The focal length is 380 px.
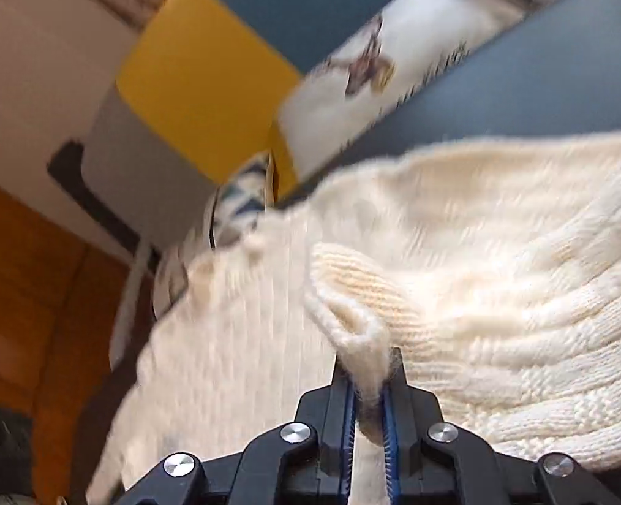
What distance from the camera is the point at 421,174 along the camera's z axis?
18.8cm

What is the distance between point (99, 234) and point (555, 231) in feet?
6.090

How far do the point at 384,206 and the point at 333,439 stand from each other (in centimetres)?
14.8

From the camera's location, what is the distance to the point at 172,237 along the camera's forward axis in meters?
1.026

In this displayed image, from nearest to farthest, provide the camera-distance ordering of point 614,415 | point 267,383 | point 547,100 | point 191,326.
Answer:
point 614,415, point 547,100, point 267,383, point 191,326

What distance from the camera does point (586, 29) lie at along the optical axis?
16.0 cm

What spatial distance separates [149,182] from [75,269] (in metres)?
0.831

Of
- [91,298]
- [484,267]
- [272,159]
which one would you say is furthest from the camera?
[91,298]

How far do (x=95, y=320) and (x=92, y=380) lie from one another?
0.922 feet

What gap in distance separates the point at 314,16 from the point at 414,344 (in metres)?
0.791

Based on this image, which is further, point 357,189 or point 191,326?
point 191,326

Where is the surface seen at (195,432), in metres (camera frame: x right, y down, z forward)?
(-0.096, 0.142, 0.269)

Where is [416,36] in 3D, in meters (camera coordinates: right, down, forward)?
(0.156, -0.344, 0.510)

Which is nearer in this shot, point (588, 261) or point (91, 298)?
point (588, 261)

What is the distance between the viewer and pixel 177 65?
81.2cm

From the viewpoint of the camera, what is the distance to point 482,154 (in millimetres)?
168

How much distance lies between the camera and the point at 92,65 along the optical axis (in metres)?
1.009

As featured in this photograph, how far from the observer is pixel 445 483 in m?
0.060

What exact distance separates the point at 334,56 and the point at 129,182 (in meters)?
0.757

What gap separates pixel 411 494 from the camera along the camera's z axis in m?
0.059

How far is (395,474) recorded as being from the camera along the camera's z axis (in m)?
0.065

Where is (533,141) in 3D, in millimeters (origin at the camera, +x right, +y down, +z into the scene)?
(111, -57, 161)

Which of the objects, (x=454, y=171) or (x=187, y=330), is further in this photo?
(x=187, y=330)
